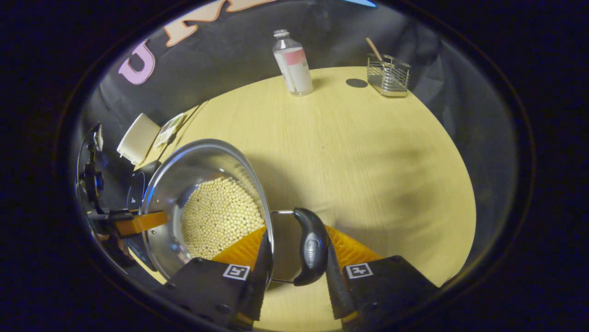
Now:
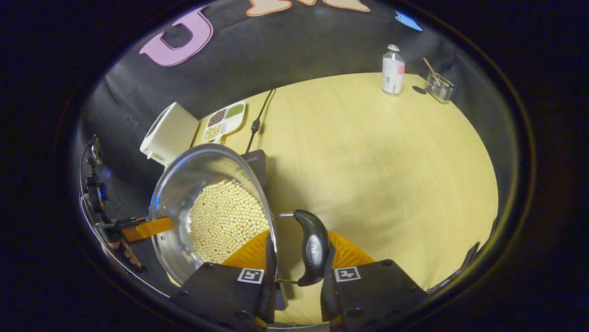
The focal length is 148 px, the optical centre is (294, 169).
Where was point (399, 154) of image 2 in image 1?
hidden
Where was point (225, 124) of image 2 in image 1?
[167, 133]
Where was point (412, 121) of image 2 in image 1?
[300, 124]
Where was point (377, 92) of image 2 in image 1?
[283, 93]
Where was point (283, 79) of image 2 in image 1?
[213, 90]
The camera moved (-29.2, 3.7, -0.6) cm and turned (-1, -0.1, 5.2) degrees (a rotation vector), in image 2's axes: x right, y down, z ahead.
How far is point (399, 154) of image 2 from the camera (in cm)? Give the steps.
In image 1: hidden, so can't triangulate
Estimated depth ~ 24.6 cm
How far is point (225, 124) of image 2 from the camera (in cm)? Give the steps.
In image 1: (167, 133)
Lens distortion: too large to triangulate
Estimated depth ~ 39.9 cm
